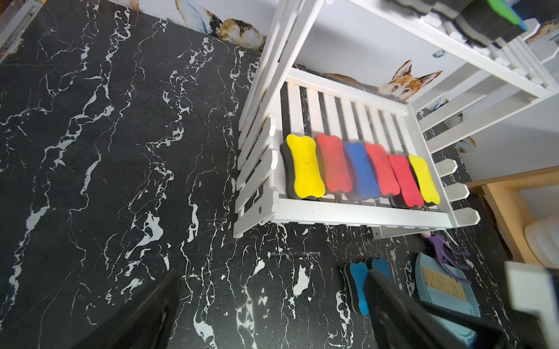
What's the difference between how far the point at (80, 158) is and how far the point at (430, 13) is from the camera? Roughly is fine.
by 128 millimeters
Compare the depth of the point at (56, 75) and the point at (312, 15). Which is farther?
the point at (56, 75)
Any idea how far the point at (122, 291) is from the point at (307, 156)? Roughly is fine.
Somewhere around 267 millimeters.
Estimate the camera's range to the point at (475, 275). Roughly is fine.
It's about 464 millimeters away.
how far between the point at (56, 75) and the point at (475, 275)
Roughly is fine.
It's about 913 millimeters.
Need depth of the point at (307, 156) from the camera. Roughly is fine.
Estimated at 220 millimeters.
